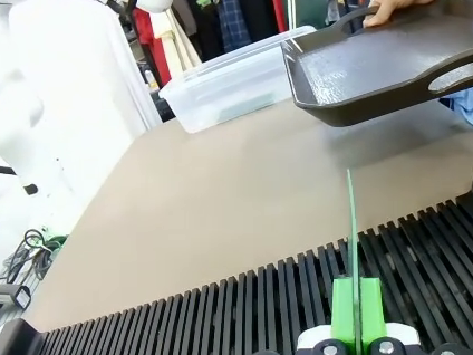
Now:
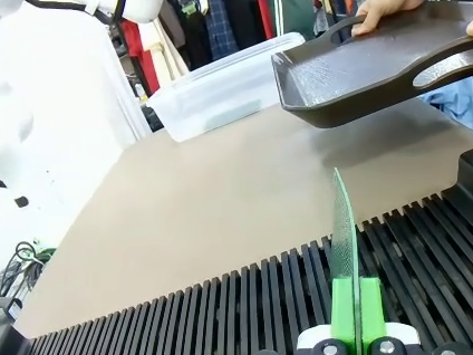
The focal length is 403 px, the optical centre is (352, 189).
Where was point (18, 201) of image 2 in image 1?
[27, 189]
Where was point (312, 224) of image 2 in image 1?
[327, 225]
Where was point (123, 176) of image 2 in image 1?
[134, 167]
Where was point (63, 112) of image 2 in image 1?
[72, 98]
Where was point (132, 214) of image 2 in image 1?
[144, 207]
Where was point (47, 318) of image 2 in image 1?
[60, 312]
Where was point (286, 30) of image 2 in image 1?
[298, 21]
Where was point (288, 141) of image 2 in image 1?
[302, 137]
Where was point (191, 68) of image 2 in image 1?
[202, 58]
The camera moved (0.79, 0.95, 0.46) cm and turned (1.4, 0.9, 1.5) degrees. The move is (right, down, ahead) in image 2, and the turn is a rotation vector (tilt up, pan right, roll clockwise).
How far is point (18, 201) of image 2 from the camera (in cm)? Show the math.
Match in image 1: (27, 189)
Lens distortion: too large to triangulate
Estimated depth: about 71.0 cm
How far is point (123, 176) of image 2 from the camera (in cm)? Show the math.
Match in image 1: (134, 167)
Lens distortion: too large to triangulate
Estimated depth: about 68.2 cm
